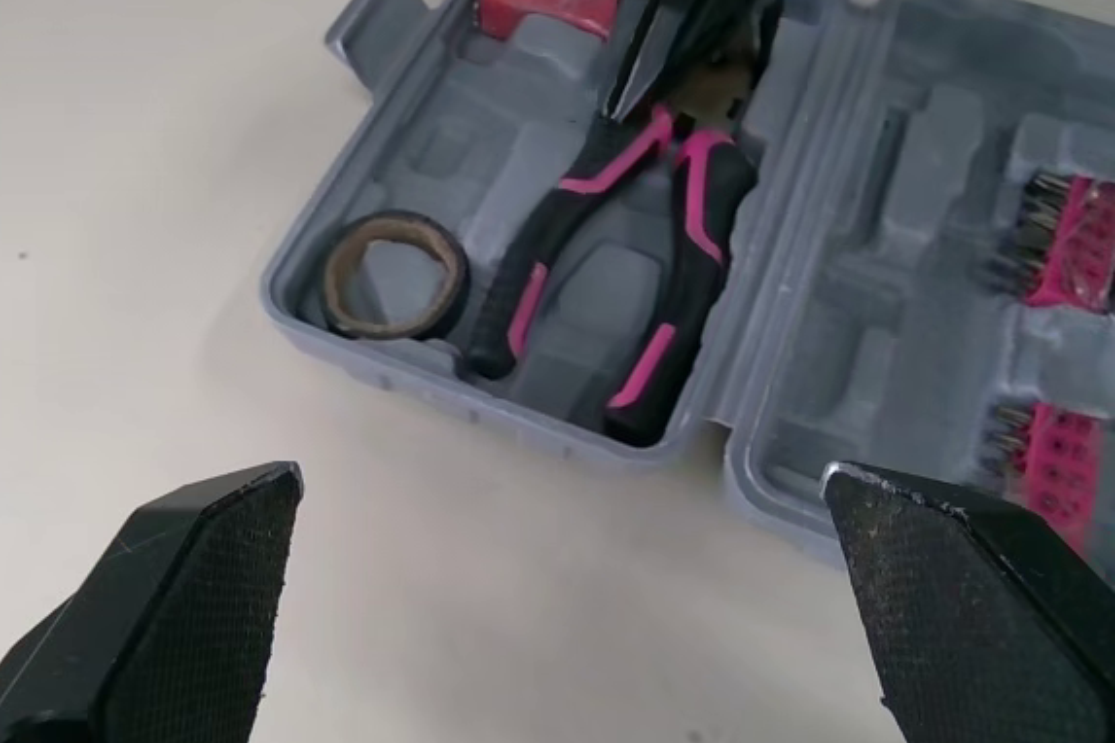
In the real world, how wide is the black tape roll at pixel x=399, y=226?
1.6 inches.
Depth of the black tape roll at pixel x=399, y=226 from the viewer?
8.6 inches.
